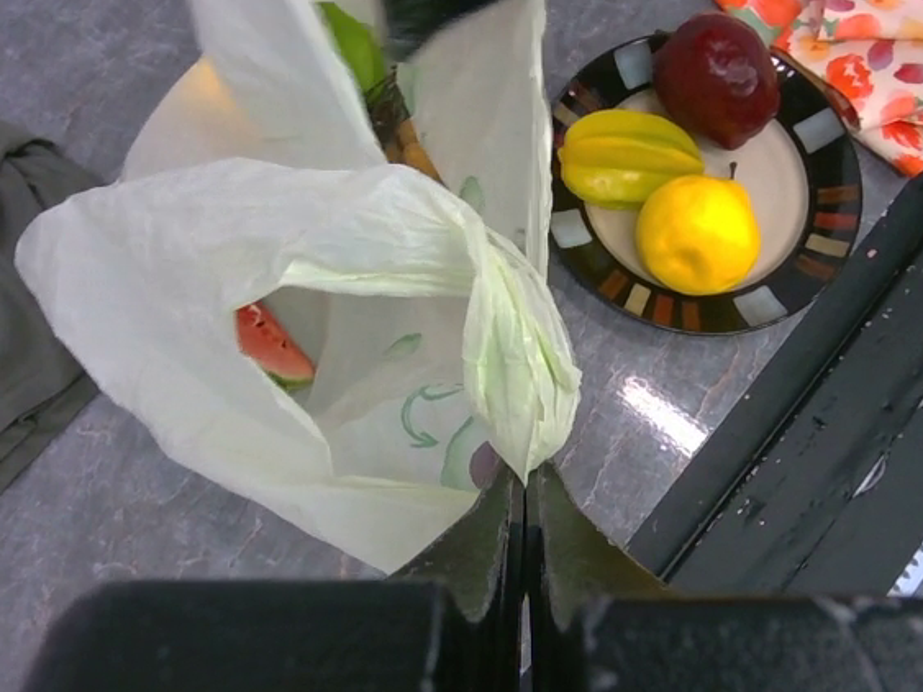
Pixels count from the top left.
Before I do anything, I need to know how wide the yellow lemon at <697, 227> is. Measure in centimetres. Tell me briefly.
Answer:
7.6 cm
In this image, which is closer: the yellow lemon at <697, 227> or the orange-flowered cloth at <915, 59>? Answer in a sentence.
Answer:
The closer one is the yellow lemon.
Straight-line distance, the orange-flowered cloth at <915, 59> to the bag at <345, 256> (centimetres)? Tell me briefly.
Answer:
Approximately 47.2 cm.
